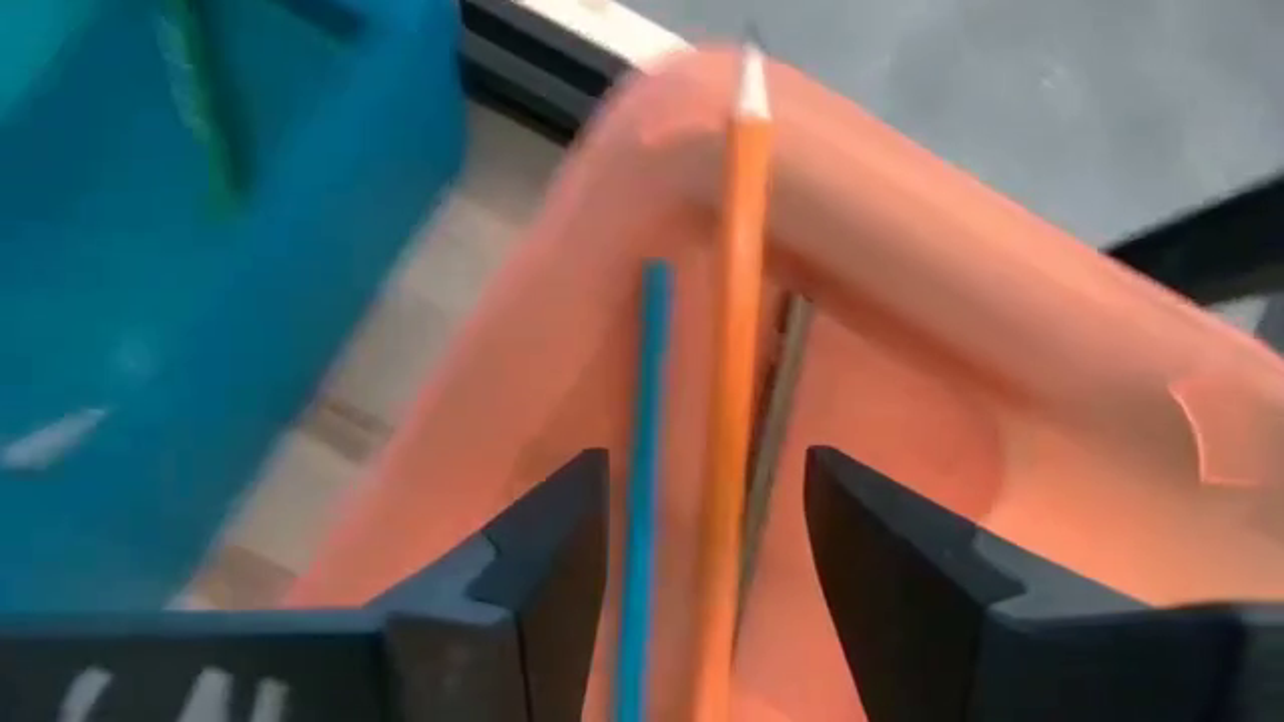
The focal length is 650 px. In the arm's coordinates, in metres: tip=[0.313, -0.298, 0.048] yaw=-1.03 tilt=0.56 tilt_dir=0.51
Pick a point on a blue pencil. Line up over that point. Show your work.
Blue pencil: pixel (643, 420)
Spot straight below the gripper: (694, 481)
Gap right in the image ≈ -0.012 m
Gap up in the image ≈ 0.014 m
Image right, in the arm's axes = (cos(yaw), sin(yaw)) = (cos(-1.03), sin(-1.03)) = (0.515, -0.857)
Image up, in the arm's axes = (-sin(yaw), cos(yaw)) = (0.857, 0.515)
Move = gap right × image right + gap up × image up = -0.012 × (0.515, -0.857) + 0.014 × (0.857, 0.515) = (0.006, 0.017) m
Target = tip + move = (0.313, -0.298) + (0.006, 0.017) = (0.319, -0.281) m
Distance to move = √(0.006² + 0.017²) = 0.018 m
Lined up before the move (within 0.02 m)? 0.018 < 0.02, so yes
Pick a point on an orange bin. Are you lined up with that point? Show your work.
Orange bin: pixel (943, 382)
Spot straight below the gripper: (694, 481)
Gap right in the image ≈ 0.065 m
Gap up in the image ≈ 0.024 m
Image right, in the arm's axes = (cos(yaw), sin(yaw)) = (cos(-1.03), sin(-1.03)) = (0.515, -0.857)
Image up, in the arm's axes = (-sin(yaw), cos(yaw)) = (0.857, 0.515)
Move = gap right × image right + gap up × image up = 0.065 × (0.515, -0.857) + 0.024 × (0.857, 0.515) = (0.054, -0.043) m
Target = tip + move = (0.313, -0.298) + (0.054, -0.043) = (0.367, -0.341) m
Distance to move = √(0.054² + (-0.043)²) = 0.069 m
Lined up (within 0.02 m)? 0.069 ≥ 0.02, so no
